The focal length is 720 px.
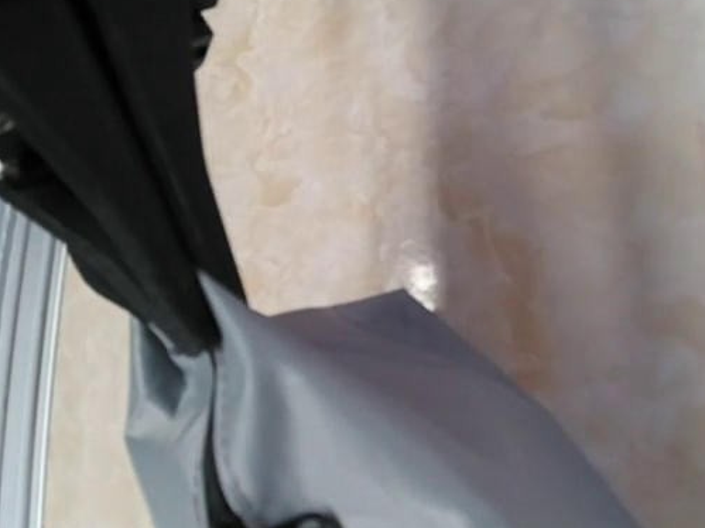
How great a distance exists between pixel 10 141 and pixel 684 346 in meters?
0.17

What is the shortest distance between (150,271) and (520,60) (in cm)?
15.2

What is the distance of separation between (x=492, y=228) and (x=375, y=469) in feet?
0.41

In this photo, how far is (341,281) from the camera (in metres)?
0.25

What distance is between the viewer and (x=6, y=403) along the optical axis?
0.35 m

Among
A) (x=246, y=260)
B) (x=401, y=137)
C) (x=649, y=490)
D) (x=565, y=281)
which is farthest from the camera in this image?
(x=246, y=260)

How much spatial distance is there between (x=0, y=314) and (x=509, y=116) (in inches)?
11.87

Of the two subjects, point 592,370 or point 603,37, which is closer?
point 592,370

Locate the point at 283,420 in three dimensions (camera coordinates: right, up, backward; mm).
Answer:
(-12, -26, -118)

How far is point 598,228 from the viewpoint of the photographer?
0.656 ft

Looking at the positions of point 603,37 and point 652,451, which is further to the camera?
point 603,37

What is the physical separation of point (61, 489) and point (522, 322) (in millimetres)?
227

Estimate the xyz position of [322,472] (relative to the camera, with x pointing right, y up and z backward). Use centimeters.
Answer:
(-0.5, -3.3, -11.3)

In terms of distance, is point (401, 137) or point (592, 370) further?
point (401, 137)

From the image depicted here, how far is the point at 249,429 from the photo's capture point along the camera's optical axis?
0.12 metres

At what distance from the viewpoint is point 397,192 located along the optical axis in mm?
245

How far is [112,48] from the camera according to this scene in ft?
0.42

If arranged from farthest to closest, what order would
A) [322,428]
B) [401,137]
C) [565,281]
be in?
[401,137] > [565,281] > [322,428]

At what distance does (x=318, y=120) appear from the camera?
278 millimetres

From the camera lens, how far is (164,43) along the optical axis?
0.438 feet

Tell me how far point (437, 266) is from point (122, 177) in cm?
12.1

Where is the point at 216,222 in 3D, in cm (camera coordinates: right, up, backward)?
(-2.7, 0.8, -14.0)

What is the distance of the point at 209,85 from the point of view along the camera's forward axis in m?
0.33
